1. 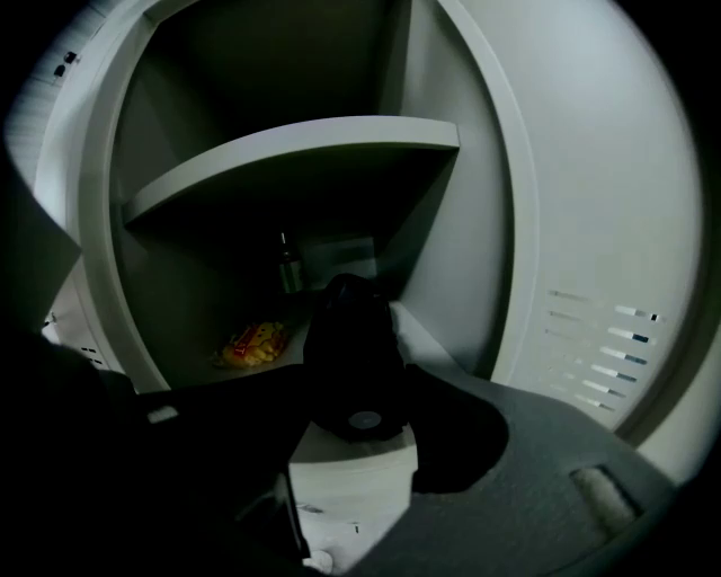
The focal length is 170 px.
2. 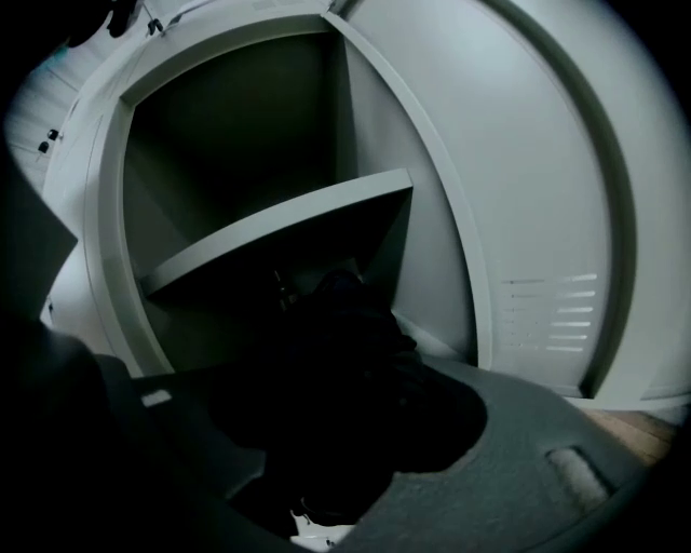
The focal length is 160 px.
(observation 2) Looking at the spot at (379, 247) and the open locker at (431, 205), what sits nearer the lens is the open locker at (431, 205).
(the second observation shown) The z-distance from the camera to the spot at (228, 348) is 0.202 meters.
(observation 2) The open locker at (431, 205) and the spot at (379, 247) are 0.152 meters apart.
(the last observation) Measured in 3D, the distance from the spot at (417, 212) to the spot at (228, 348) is 0.307 meters.
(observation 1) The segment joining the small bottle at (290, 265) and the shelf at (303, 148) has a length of 0.334 meters.
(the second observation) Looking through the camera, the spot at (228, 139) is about 0.213 meters away.
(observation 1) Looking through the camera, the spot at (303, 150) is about 0.085 meters away.
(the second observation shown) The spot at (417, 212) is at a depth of 0.146 meters.
